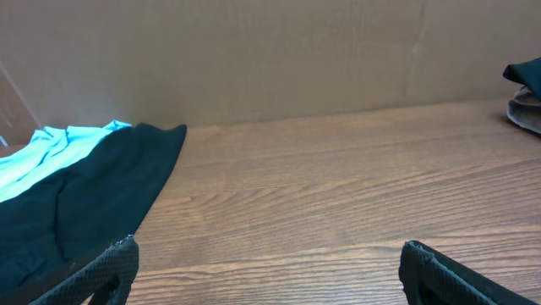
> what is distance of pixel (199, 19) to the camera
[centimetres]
Somewhere near 49.4 cm.
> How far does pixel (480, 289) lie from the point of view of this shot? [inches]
Roughly 2.4 in from the viewpoint.
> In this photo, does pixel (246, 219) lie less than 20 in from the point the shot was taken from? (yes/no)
Yes.
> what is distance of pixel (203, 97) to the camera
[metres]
The camera is 0.578 m from pixel (203, 97).
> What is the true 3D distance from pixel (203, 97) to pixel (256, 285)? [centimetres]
Straight line: 41.6 cm.
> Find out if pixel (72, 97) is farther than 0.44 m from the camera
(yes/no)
Yes.
